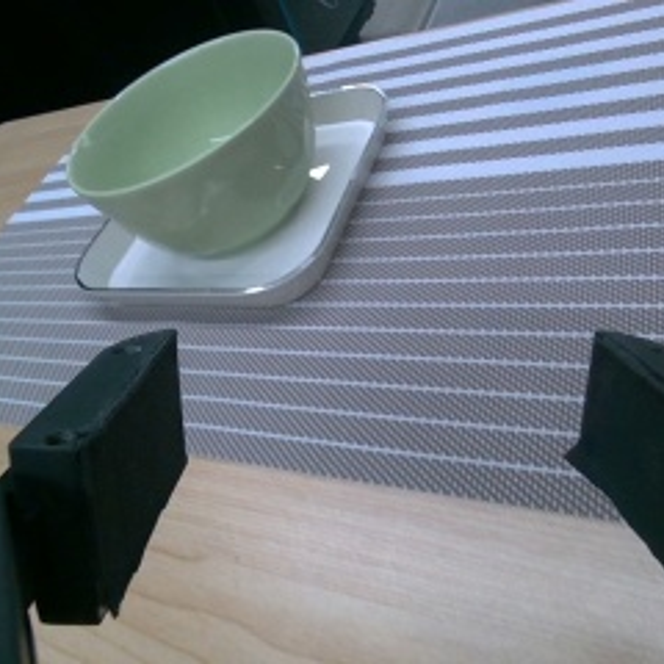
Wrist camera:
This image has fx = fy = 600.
> Is the pale green bowl @ (x=242, y=142) under 60 millimeters wide?
no
> I need the placemat @ (x=543, y=228) at the plate @ (x=134, y=269). Do I move it left or right in the picture?
left
> Moving the plate @ (x=134, y=269) toward the pale green bowl @ (x=242, y=142): is that a move to the left or to the right in this view?
right
> Which direction in the image, down or up, should the plate @ (x=134, y=269) be moved toward the pale green bowl @ (x=242, y=142)?
up
